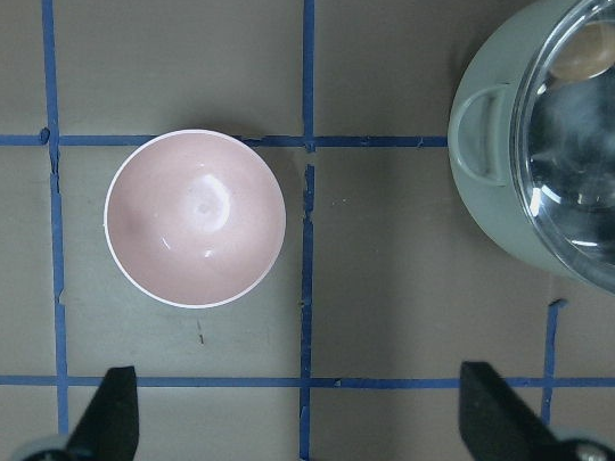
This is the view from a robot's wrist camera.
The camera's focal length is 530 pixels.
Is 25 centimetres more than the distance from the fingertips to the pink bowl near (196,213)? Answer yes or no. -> no
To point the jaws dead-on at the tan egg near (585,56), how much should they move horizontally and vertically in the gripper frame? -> right by 24.8 centimetres, up by 13.5 centimetres
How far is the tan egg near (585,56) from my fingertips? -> 38.7 centimetres
